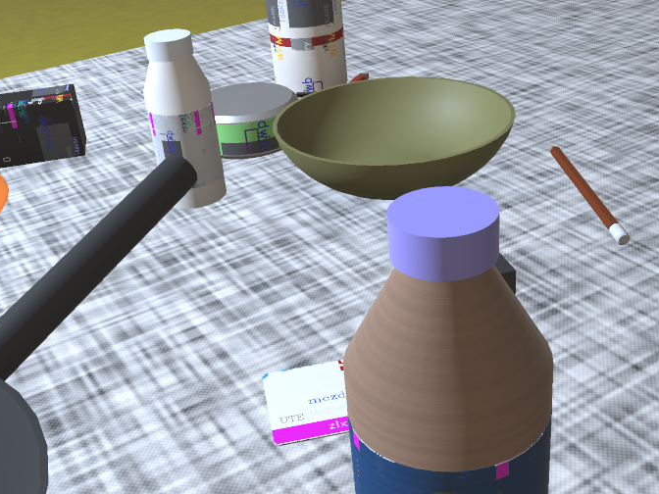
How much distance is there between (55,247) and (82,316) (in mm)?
94

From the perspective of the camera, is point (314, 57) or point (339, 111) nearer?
point (339, 111)

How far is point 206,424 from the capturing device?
0.415 metres

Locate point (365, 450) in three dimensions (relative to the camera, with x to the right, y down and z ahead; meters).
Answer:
(0.010, 0.058, 0.256)

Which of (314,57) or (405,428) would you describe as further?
(314,57)

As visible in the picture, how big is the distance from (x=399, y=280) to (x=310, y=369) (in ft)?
0.691

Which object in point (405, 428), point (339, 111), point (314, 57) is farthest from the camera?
point (314, 57)

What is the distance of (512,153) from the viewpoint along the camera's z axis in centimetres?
65.5

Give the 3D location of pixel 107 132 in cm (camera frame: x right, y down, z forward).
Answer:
(-18.8, -9.7, 76.3)

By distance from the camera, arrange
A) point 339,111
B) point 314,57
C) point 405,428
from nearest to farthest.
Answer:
1. point 405,428
2. point 339,111
3. point 314,57

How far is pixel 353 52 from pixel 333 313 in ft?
1.581

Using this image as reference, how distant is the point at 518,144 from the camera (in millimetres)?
668

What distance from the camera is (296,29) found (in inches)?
30.17

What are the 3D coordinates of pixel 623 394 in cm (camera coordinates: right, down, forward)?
(13.5, 6.8, 40.6)

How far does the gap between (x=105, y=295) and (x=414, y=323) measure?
32.8 centimetres

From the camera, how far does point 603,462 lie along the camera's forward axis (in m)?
0.370

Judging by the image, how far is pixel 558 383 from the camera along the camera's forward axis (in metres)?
0.417

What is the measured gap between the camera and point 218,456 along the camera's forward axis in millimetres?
396

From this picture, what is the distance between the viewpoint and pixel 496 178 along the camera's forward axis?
619mm

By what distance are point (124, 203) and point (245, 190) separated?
169 mm

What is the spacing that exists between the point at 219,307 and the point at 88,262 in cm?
8.5

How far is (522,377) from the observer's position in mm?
239
